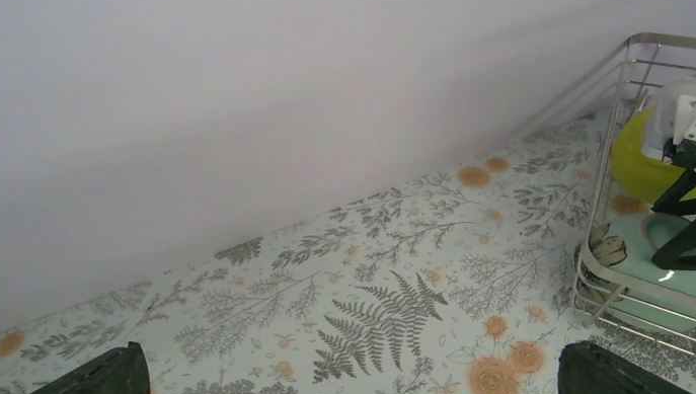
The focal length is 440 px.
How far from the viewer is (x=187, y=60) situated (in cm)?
36.2

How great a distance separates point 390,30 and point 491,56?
14.0 centimetres

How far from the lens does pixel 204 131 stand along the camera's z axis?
41.0 centimetres

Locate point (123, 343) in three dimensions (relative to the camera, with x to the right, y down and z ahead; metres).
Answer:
(-0.235, 0.153, 0.446)

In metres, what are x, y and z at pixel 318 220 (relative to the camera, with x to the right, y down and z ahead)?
(-0.037, 0.029, 0.542)

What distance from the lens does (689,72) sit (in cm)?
58.6

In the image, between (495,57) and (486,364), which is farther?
(495,57)

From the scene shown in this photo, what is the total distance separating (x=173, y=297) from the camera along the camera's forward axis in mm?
482

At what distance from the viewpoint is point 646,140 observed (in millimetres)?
318

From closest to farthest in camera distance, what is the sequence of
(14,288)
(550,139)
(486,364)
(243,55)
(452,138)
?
(243,55), (486,364), (14,288), (452,138), (550,139)

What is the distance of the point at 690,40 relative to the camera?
21.57 inches

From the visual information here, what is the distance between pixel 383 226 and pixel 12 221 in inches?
14.70

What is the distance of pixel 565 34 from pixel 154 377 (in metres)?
0.58

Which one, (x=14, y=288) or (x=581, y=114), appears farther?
(x=581, y=114)

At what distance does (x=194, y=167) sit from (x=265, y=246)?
0.448ft

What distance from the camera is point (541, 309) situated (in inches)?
17.19

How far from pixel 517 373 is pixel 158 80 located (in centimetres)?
40.4

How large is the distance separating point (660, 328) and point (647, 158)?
0.554 ft

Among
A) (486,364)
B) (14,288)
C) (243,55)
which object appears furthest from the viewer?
(14,288)

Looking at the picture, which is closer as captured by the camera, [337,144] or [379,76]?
[379,76]

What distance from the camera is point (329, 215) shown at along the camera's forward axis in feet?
1.79

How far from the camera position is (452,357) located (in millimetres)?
410

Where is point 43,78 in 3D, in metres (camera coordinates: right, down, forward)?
(-0.230, -0.089, 0.327)
